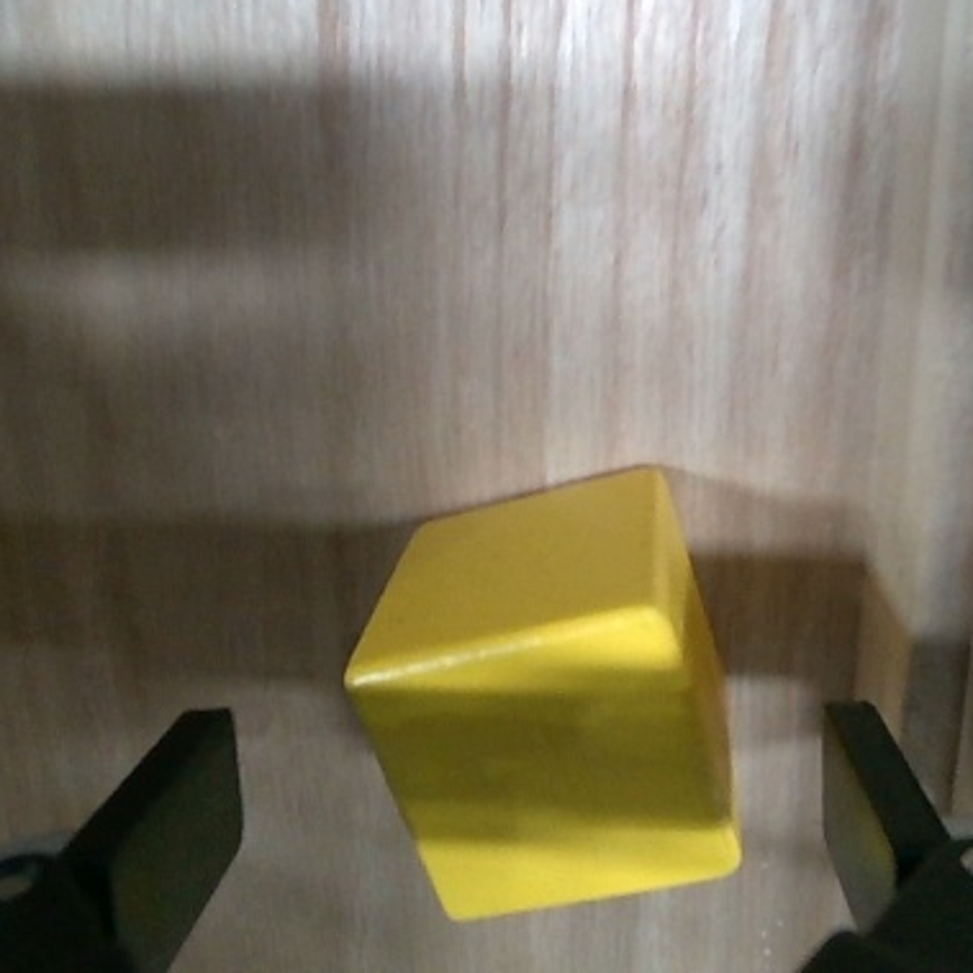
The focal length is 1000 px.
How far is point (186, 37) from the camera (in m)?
0.16
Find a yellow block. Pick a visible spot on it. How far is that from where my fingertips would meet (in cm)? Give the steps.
Where the fingertips would meet: at (531, 722), depth: about 16.4 cm
Yellow block: at (553, 694), depth: about 14.2 cm
Forward = object depth - fingertip depth = 14.2 - 16.4 = -2.2 cm
Right of the fingertips: about 0.5 cm
Down from the fingertips: about -1.2 cm
Total distance = sqrt(forward^2 + right^2 + down^2) = sqrt((-2.2)^2 + 0.5^2 + (-1.2)^2) = 2.6 cm
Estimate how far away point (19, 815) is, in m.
0.22
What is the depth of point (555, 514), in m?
0.17
